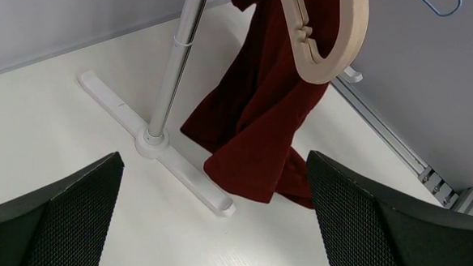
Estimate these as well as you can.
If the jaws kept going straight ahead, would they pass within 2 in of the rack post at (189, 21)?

no

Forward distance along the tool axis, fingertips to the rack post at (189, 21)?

22.9 cm

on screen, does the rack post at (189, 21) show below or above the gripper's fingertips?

above

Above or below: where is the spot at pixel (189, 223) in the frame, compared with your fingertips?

below

